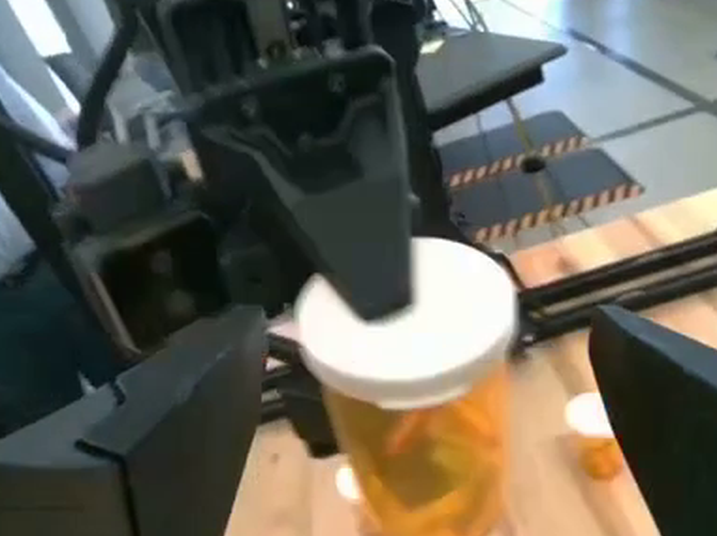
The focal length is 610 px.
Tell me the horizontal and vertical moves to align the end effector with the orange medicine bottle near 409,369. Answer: 0.5 cm to the left / 0.6 cm down.
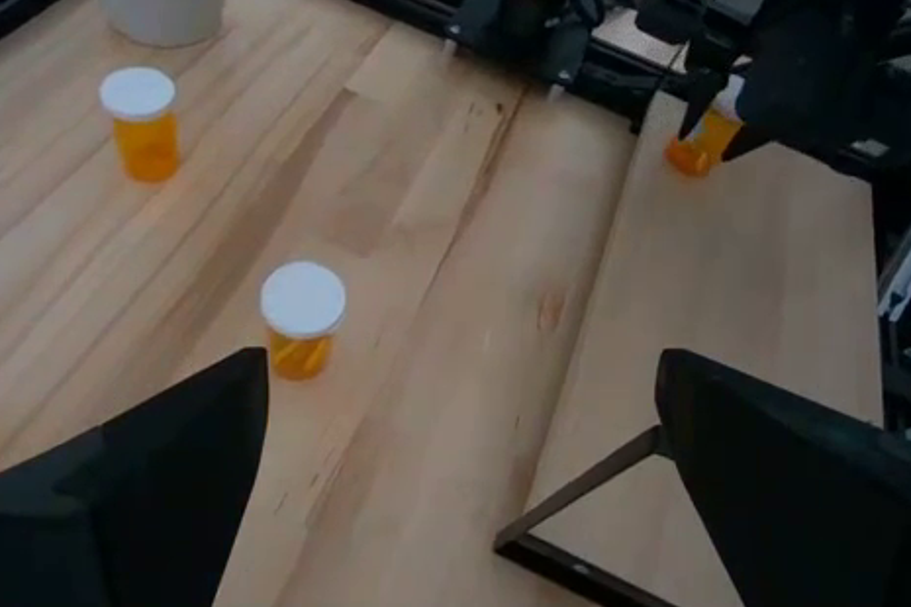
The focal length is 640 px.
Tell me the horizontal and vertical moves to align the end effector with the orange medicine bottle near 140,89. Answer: 19.0 cm to the left / 2.7 cm up.
